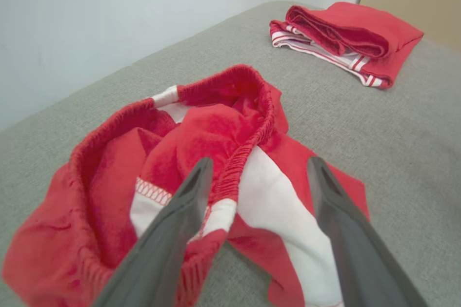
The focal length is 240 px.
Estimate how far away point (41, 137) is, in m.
0.229
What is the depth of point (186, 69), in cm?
30.4
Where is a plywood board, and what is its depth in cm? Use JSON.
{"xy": [454, 4], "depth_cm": 83.8}
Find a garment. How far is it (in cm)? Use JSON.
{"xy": [352, 34], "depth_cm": 29.7}
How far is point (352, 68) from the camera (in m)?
0.298
